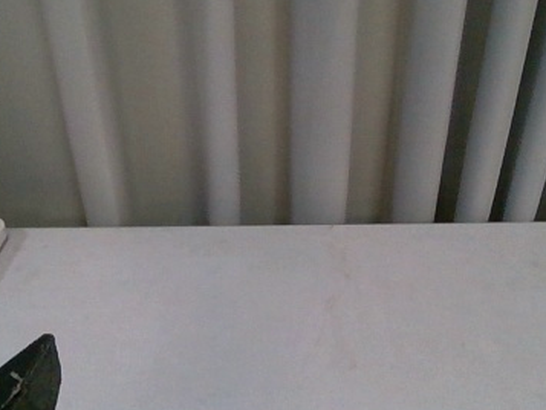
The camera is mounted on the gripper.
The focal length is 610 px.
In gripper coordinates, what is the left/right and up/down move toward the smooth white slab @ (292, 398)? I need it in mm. right: 22 / down: 242
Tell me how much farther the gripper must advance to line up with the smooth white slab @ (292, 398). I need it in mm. 216
